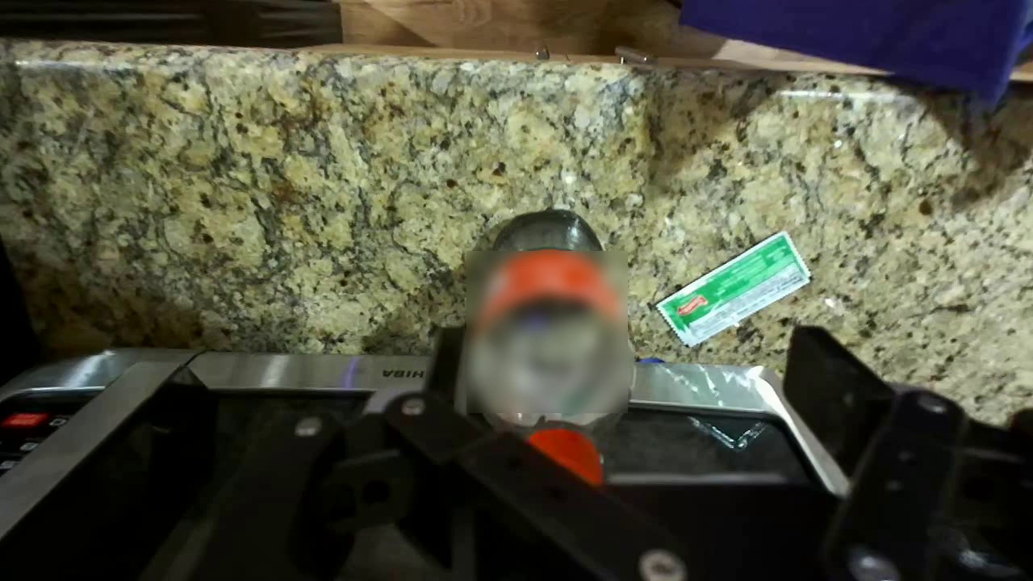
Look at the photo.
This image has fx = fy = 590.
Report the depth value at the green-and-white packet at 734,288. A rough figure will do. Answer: 0.40 metres
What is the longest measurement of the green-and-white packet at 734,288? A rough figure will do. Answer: 0.10 metres
